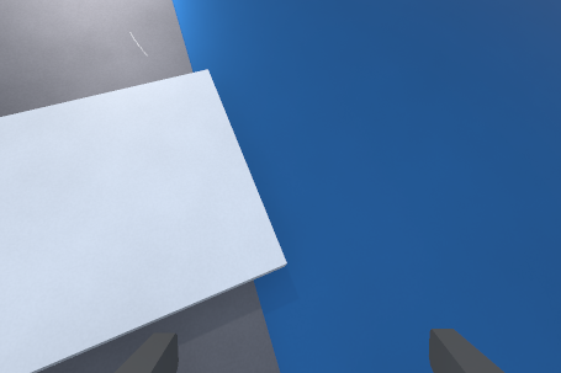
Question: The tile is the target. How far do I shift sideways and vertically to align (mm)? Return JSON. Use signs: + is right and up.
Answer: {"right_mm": -61, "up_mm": 31}

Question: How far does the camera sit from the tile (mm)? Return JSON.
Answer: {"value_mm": 122}

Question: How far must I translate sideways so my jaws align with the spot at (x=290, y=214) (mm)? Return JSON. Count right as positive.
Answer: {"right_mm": -4}

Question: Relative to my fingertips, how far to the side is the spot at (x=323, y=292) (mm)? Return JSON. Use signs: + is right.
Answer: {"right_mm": 7}

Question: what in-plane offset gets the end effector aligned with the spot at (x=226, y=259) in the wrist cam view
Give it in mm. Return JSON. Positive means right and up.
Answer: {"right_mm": -24, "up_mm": 19}

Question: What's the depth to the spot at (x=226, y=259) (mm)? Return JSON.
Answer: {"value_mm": 121}

